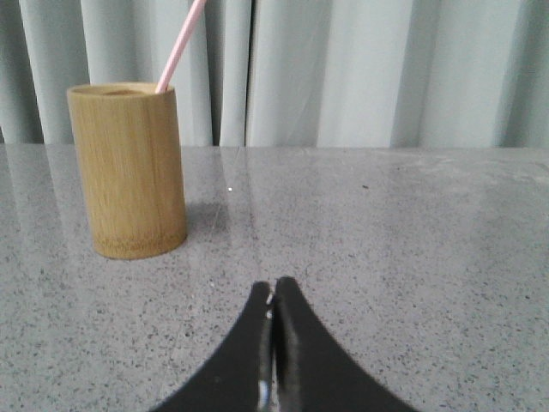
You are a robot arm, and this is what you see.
**what is distance of the point at (160, 267) to the camera
I need it in cm.**
33.0

**Is the point at (418, 314) at a shallower depth than the point at (83, 382)? (yes/no)**
no

**What is the distance between the point at (83, 382) and the point at (542, 40), measured point to point in cm?**
75.0

**Looking at this photo, what's the depth of the point at (268, 43) in cm?**
63.0

**Is it the point at (428, 249) or the point at (542, 40) that's closer to the camera?**
point at (428, 249)

**Estimate the camera's range to the point at (21, 221). I need it in cm.**
40.9

**Length of the straight line joining the point at (21, 221) and the point at (428, 249) in cm?**
37.8

**Report the point-to-point distance between the point at (418, 314) and the point at (160, 267). I need it in cm.**
19.1

